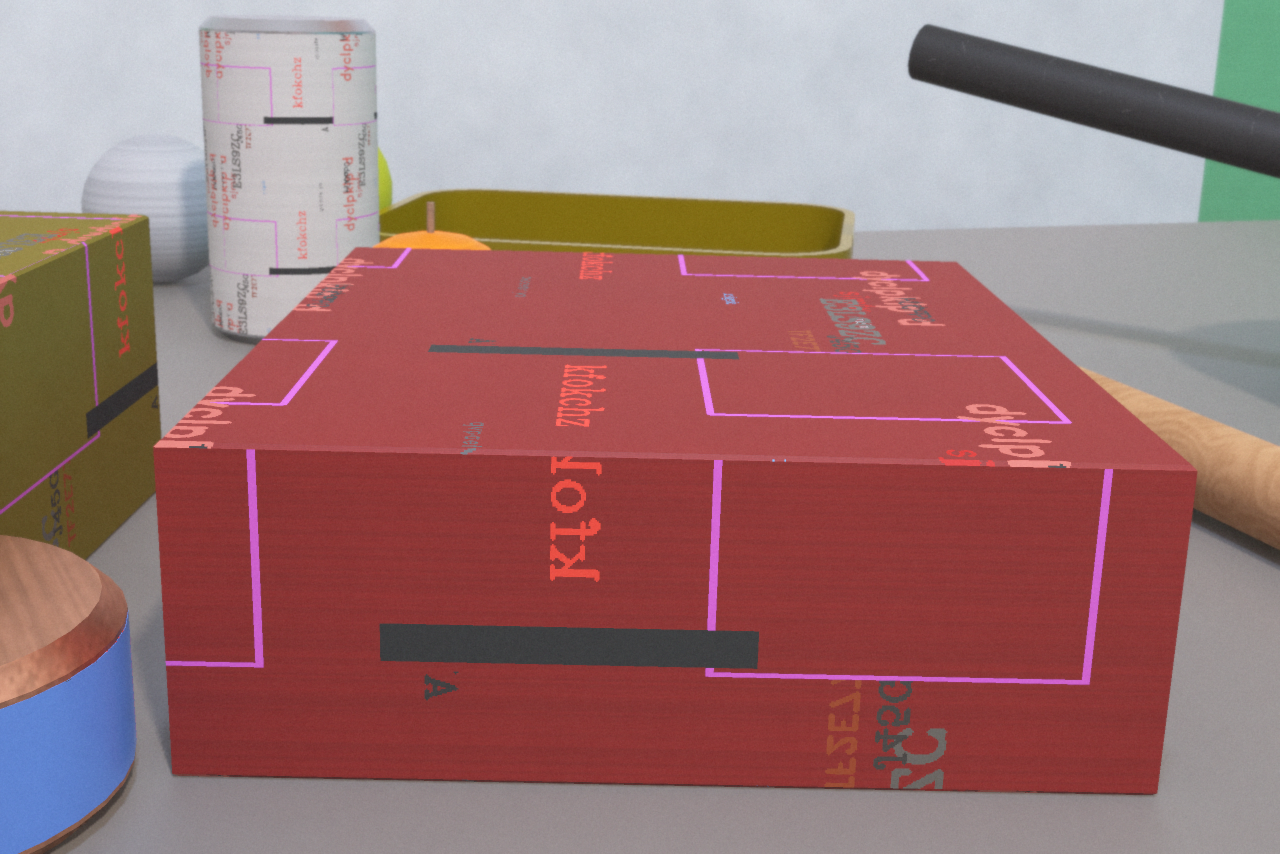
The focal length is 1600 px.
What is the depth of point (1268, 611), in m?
0.378
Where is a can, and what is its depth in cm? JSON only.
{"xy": [285, 159], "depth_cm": 59.2}
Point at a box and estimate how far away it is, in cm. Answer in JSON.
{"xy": [668, 534], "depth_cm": 27.5}
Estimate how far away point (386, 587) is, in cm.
27.7
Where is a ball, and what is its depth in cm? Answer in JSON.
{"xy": [158, 193], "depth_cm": 69.7}
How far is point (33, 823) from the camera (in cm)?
25.3
